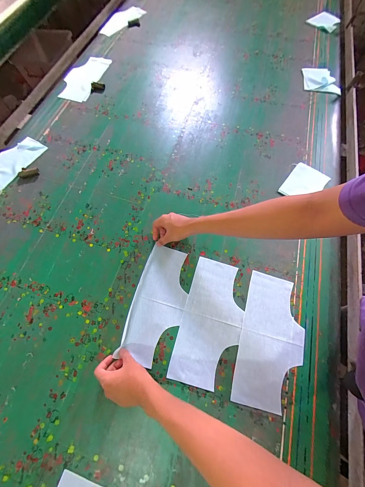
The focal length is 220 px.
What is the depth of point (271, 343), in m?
0.538
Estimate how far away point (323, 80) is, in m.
0.947
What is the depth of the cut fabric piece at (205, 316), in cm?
56.0
